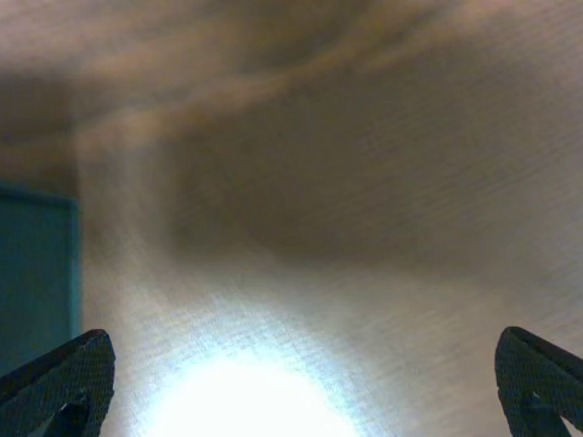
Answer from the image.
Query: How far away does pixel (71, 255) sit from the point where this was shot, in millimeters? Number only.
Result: 160
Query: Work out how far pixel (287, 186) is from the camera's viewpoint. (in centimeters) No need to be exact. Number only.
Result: 17
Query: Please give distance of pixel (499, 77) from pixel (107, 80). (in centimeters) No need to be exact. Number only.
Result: 17
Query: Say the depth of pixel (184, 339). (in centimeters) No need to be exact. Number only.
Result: 16
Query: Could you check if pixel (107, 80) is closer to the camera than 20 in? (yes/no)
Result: Yes
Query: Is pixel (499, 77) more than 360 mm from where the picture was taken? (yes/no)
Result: No
